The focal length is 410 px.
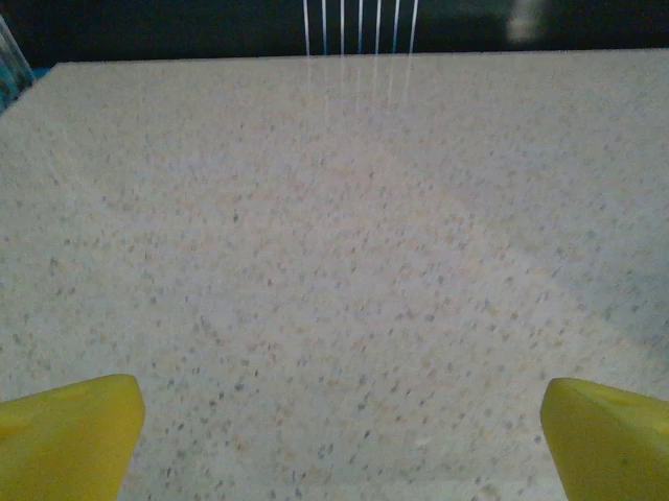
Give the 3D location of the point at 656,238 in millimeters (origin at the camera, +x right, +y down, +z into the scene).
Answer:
(187, -7, 233)

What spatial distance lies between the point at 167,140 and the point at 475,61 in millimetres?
304

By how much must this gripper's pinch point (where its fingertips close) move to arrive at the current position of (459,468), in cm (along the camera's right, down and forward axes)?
(4.6, 4.8, 5.9)

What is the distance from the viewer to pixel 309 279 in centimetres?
21.6

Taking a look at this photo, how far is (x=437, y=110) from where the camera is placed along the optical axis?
339 millimetres

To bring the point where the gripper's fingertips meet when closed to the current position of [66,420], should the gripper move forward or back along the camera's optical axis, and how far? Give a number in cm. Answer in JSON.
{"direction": "back", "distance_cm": 2.3}

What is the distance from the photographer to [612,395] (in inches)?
3.15

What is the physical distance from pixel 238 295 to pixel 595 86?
0.37 metres

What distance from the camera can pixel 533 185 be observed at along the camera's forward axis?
0.878ft

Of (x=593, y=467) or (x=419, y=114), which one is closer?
(x=593, y=467)

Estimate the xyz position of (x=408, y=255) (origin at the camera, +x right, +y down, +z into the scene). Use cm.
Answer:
(4.1, 0.3, 22.7)

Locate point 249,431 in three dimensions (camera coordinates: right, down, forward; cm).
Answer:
(-3.4, 7.3, 16.3)

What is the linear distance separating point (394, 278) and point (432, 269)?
2.2cm

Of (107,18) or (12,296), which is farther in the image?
(107,18)

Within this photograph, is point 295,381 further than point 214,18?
No

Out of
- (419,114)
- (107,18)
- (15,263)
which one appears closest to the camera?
(15,263)

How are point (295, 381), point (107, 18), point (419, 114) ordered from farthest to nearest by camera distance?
point (107, 18)
point (419, 114)
point (295, 381)

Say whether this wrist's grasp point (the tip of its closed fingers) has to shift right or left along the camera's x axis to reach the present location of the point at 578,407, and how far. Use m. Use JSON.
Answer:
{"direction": "right", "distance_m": 0.047}

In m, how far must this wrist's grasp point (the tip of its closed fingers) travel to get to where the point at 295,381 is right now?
0.09

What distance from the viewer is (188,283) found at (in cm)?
21.6

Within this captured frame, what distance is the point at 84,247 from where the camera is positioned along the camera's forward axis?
0.773 ft

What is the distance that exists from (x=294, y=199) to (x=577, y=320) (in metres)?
0.17

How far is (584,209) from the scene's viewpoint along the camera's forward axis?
25.1 cm

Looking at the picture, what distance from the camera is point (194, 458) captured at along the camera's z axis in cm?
15.6

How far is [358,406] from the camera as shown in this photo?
169 mm

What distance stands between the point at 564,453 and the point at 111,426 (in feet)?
0.31
